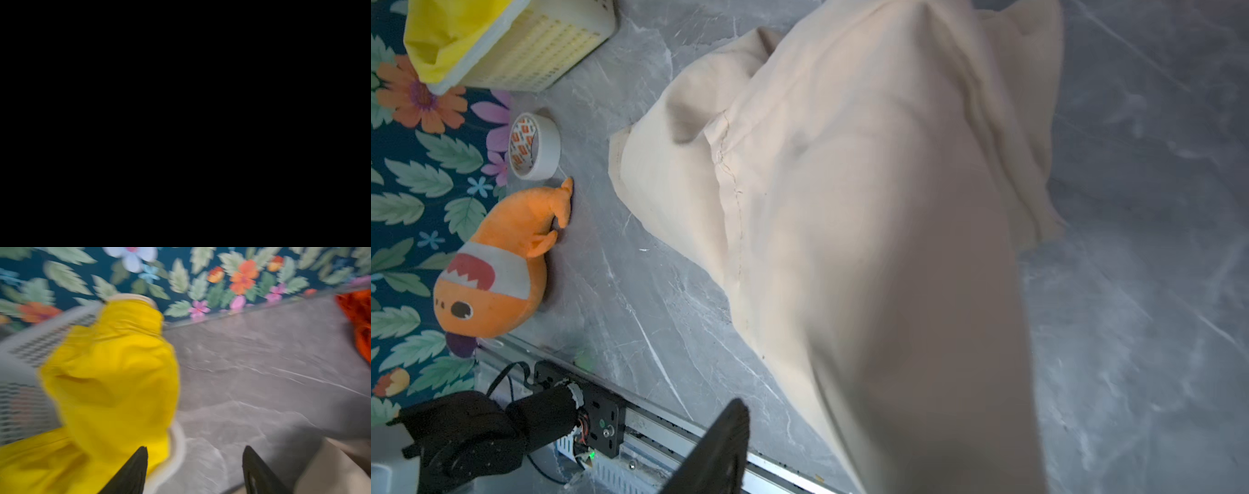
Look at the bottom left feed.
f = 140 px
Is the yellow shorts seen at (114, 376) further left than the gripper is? yes
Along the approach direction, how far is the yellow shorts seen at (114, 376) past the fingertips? 5 in
